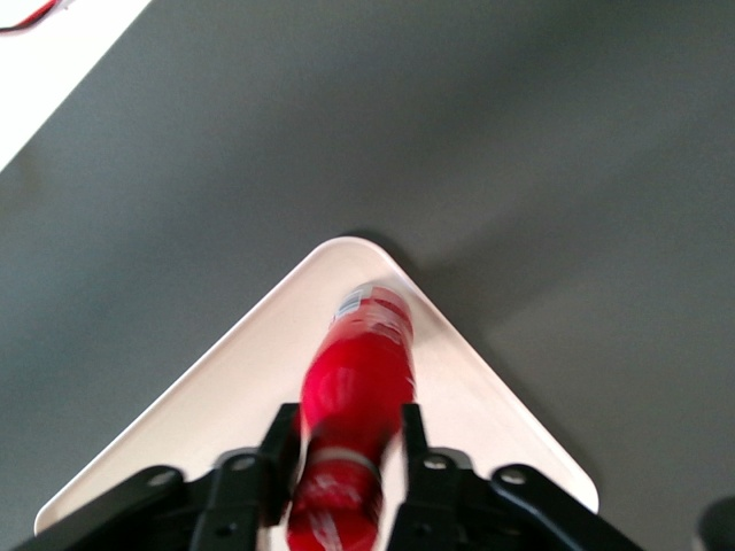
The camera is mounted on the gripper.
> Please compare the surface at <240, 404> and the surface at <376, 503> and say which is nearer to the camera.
The surface at <376, 503>.
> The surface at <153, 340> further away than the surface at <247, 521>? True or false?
True.
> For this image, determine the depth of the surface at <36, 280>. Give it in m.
0.330 m.
